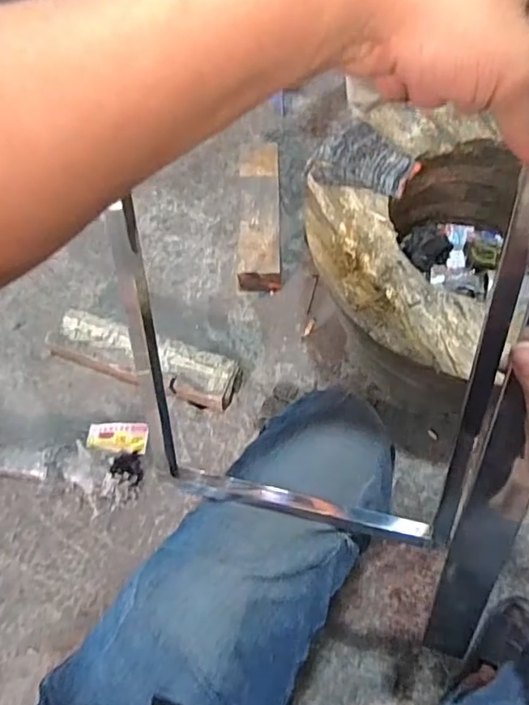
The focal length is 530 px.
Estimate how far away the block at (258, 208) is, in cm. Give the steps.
Edges: (256, 144), (260, 293)
Physical size: about 33.7 cm
Size in pixels = sqrt((260 - 256)^2 + (293 - 144)^2) = 149 px
Distance = focal length * physical size / size in pixels = 530 * 33.7 / 149 = 119.9 cm
